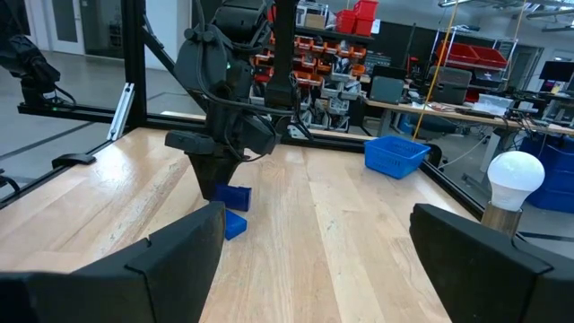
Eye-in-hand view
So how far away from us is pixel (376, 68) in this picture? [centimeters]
Approximately 201.6 centimeters.
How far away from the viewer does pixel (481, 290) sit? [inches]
Approximately 2.8 inches.
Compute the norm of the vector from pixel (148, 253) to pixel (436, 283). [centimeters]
Approximately 8.3 centimeters.
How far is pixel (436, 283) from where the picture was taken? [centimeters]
Approximately 8.9 centimeters.
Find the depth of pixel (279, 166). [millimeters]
Approximately 625 millimeters.
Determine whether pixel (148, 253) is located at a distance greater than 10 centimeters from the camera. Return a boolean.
False
